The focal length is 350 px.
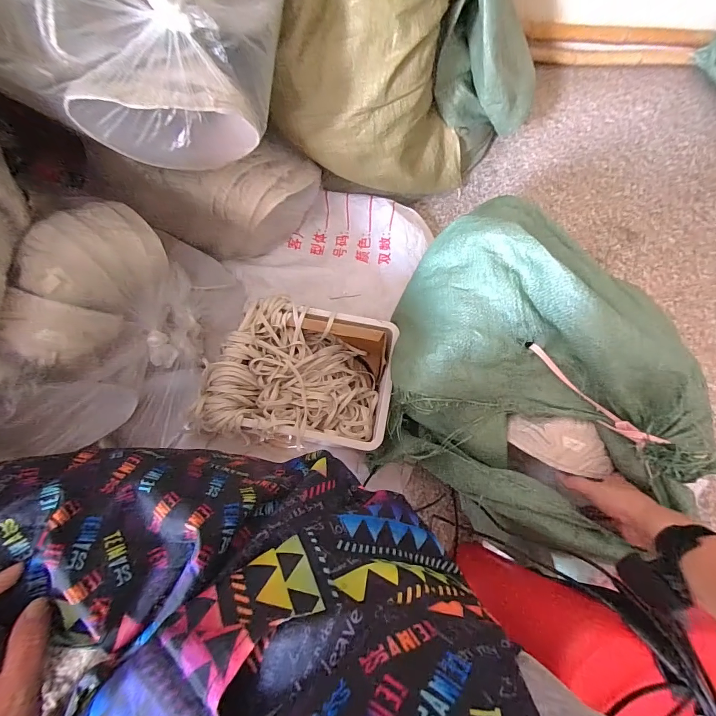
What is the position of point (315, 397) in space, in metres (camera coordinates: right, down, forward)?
(-0.080, 0.074, 0.665)

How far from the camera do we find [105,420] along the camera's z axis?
1.900 ft

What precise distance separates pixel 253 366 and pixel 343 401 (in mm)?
182

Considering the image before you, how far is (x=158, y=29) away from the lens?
0.439 metres

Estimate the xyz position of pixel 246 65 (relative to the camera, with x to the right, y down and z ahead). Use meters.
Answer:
(-0.157, -0.410, 0.495)

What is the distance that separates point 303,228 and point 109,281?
489mm

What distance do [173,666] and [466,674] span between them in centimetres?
17.8

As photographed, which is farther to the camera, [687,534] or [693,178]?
[693,178]

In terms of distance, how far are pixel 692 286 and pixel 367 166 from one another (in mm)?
871

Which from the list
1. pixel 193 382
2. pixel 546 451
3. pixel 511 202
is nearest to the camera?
pixel 546 451

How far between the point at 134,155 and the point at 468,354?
0.540 meters

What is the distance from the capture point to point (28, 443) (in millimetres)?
469

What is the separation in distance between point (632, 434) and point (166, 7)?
2.602 ft

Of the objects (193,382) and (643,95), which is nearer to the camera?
(193,382)

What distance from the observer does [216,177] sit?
0.665 m

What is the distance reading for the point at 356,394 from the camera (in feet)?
2.340

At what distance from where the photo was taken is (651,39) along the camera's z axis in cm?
108.5

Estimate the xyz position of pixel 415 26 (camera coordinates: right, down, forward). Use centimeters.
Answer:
(10.5, -60.3, 64.2)

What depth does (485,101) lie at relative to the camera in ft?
2.682

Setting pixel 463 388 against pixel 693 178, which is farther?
pixel 693 178

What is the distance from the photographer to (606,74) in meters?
1.135

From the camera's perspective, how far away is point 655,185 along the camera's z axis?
3.274ft

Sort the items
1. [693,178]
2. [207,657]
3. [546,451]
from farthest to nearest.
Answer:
[693,178] → [546,451] → [207,657]
